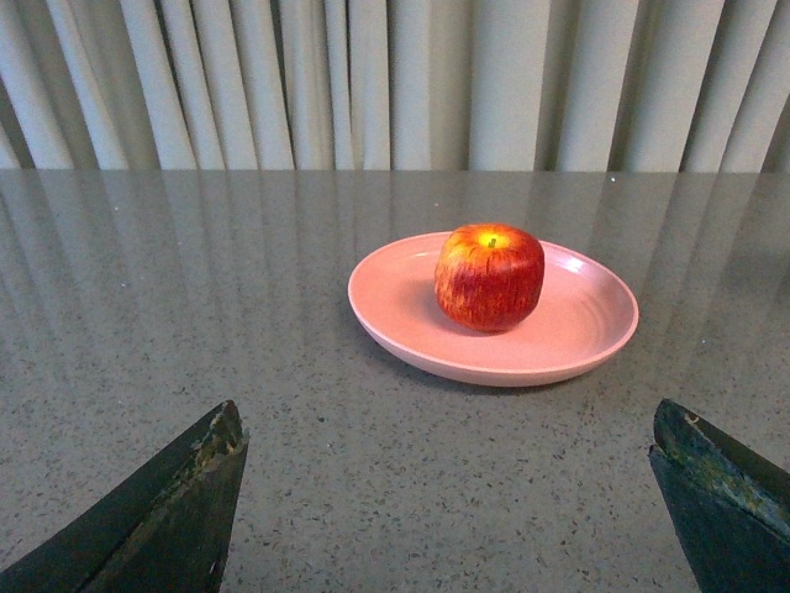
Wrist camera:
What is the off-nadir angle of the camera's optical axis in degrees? 62°
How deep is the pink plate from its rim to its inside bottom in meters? 0.025 m
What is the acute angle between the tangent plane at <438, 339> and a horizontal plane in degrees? 3°
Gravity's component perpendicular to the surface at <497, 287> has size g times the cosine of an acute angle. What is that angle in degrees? 80°
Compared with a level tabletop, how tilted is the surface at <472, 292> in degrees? 87°
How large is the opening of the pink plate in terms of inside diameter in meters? 0.183 m
